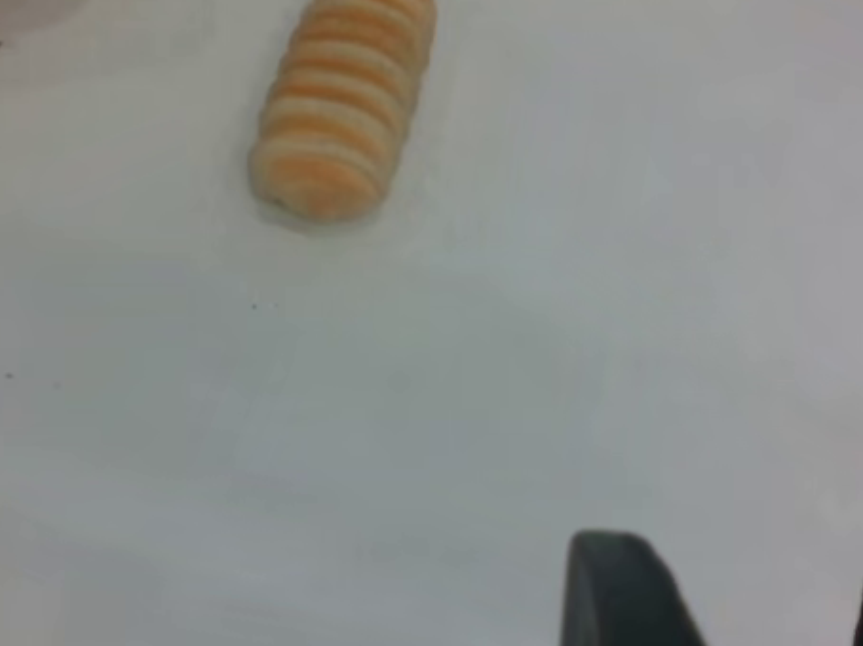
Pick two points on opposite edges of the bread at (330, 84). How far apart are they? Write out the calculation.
Real size ≈ 6.3 cm
Edges: (280, 69), (412, 110)
Size in the image = √((412 − 280)² + (110 − 69)²) = 138 px
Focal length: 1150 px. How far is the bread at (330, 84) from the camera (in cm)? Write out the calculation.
Distance from the camera = focal length × real size / size in the image = 1150 × 6.3 / 138 = 52.5 cm
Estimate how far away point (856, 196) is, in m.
0.578
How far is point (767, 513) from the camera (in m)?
0.481
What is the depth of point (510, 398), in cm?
49.0
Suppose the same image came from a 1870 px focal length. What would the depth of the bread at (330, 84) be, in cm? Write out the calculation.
Distance from the camera = focal length × real size / size in the image = 1870 × 6.3 / 138 = 85.4 cm
